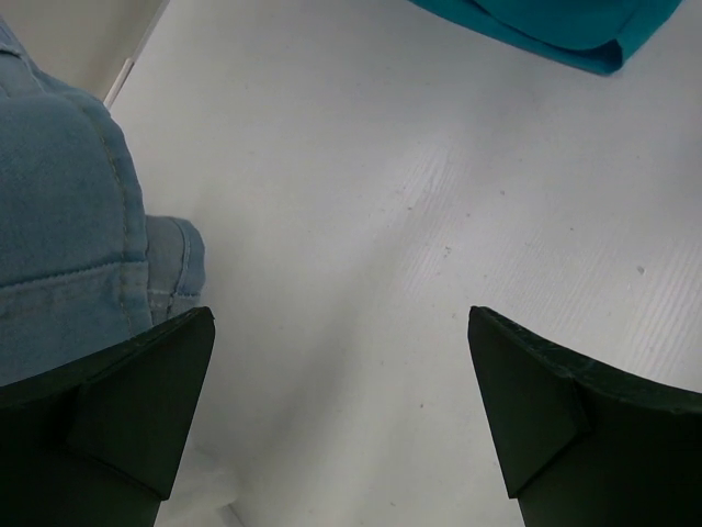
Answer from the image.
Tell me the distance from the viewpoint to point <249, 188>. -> 44 cm
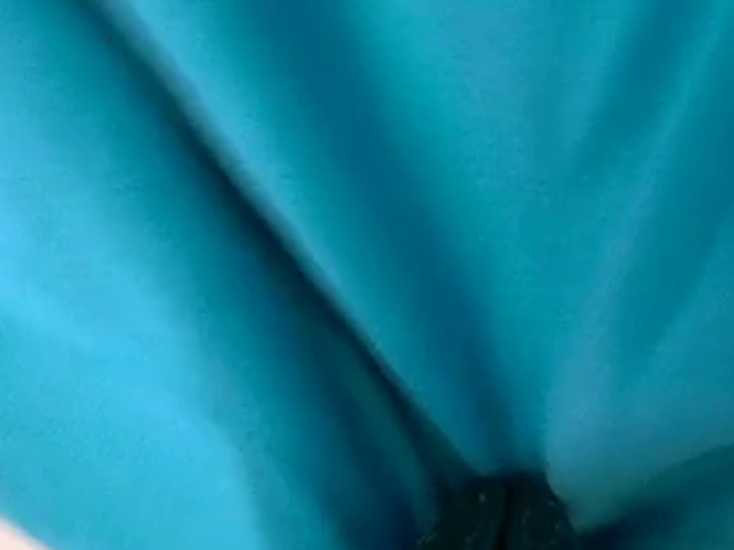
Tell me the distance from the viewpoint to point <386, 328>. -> 13 cm
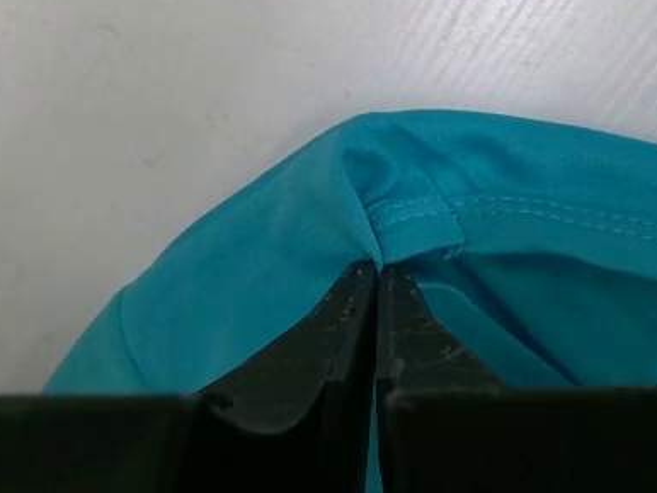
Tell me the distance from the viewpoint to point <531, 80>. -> 16 cm
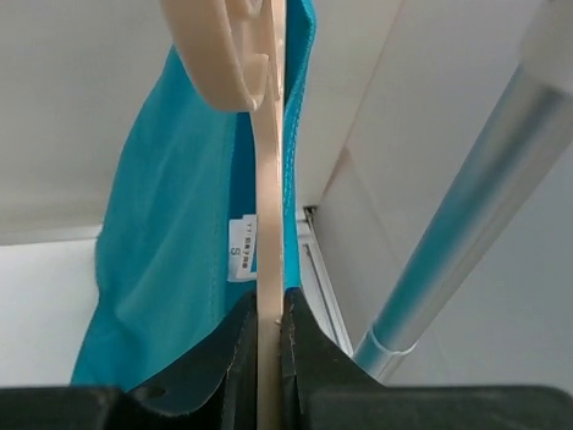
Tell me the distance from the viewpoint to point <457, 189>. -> 15 cm
